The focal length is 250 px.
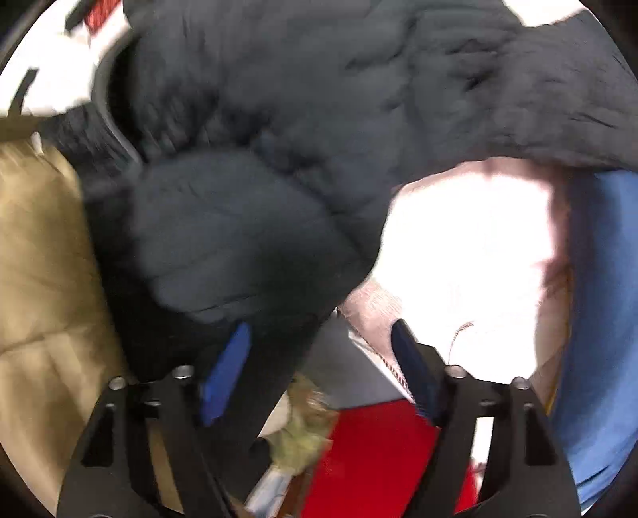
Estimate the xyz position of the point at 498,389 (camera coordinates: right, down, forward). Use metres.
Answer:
(0.062, 0.043, 0.057)

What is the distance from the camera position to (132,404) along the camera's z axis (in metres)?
0.05

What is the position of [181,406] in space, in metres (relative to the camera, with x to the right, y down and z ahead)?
(-0.040, 0.043, 0.056)

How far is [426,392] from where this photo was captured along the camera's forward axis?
6.8cm

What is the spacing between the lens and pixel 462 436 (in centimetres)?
4.3

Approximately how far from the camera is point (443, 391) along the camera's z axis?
65 mm

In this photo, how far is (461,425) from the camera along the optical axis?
0.05 metres

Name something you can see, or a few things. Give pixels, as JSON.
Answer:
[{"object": "tan garment", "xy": [40, 279]}, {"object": "jacket", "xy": [279, 159]}]

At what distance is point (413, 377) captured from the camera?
0.270ft

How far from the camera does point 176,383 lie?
66 millimetres

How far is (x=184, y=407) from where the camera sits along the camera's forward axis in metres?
0.06
